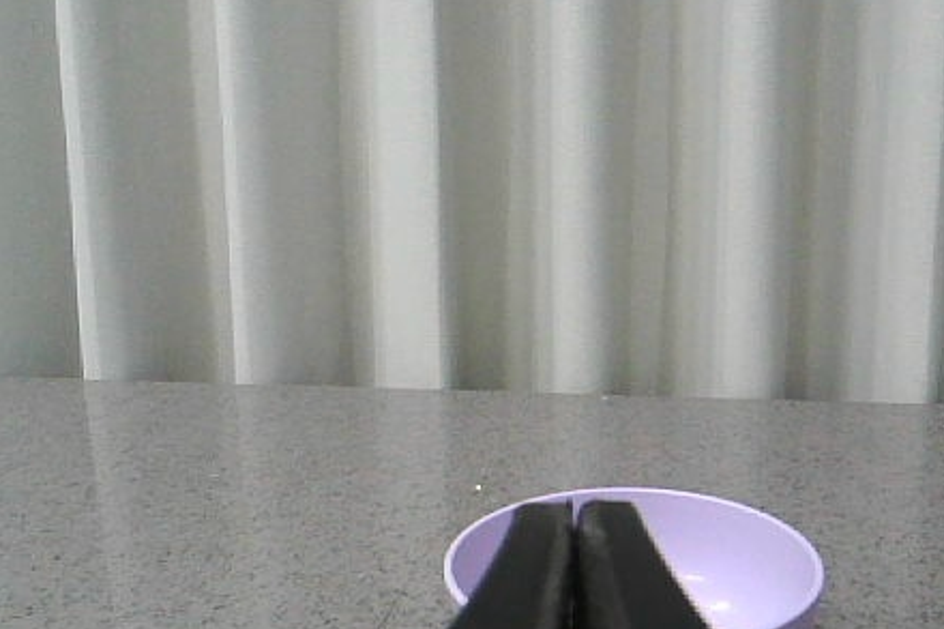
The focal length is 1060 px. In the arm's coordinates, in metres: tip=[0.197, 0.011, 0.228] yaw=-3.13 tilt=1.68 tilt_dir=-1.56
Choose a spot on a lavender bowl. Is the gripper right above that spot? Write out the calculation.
Lavender bowl: at (747, 572)
Spot straight below the gripper: below the image
Offset right in the image: about 0.068 m
Offset up in the image: about 0.261 m
Image right, in the arm's axes = (cos(yaw), sin(yaw)) = (cos(-3.13), sin(-3.13)) = (-1.000, -0.012)
Image up, in the arm's axes = (-sin(yaw), cos(yaw)) = (0.012, -1.000)
Move = offset right * image right + offset up * image up = 0.068 * (-1.000, -0.012) + 0.261 * (0.012, -1.000) = (-0.065, -0.262) m
Target = tip + move = (0.197, 0.011) + (-0.065, -0.262) = (0.132, -0.251) m
Distance to move = sqrt((-0.065)^2 + (-0.262)^2) = 0.270 m
Lined up (within 0.02 m)? 0.270 >= 0.02, so no
